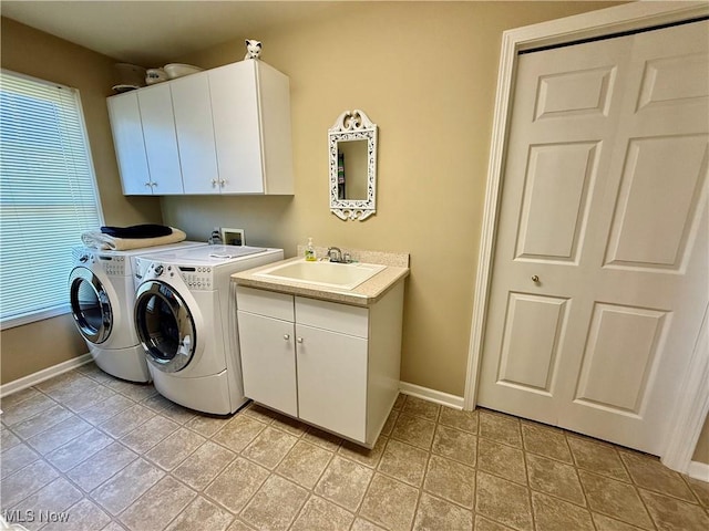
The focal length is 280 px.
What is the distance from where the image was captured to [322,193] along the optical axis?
6.27 ft

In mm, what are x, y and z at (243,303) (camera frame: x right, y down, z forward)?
(-626, 215, 1589)

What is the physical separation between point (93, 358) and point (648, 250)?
12.0ft

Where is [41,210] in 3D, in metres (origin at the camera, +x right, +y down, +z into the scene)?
(-2.23, -0.39, 2.01)

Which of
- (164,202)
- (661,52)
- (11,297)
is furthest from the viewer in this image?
(164,202)

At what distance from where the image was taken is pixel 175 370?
1624mm

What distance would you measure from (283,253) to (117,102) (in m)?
1.77

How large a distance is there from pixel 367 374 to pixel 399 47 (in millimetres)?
1728

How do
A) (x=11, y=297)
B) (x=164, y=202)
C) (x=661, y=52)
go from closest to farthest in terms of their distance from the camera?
(x=661, y=52) < (x=11, y=297) < (x=164, y=202)

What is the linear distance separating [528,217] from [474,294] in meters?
0.50

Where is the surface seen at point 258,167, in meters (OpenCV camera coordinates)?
(-0.59, -0.61, 1.75)

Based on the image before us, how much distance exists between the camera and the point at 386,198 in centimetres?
174

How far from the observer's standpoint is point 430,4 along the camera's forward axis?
1.44 metres

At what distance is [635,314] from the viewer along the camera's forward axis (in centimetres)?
138

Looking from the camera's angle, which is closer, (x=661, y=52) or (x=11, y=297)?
(x=661, y=52)

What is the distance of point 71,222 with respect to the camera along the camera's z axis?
7.11ft

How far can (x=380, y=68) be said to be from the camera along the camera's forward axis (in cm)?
160

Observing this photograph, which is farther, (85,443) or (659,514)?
(85,443)

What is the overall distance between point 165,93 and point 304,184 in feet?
3.70

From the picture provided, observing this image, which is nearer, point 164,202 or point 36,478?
point 36,478

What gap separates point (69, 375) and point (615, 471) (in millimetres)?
3500

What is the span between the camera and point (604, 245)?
1378mm

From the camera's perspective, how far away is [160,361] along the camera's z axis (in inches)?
65.8
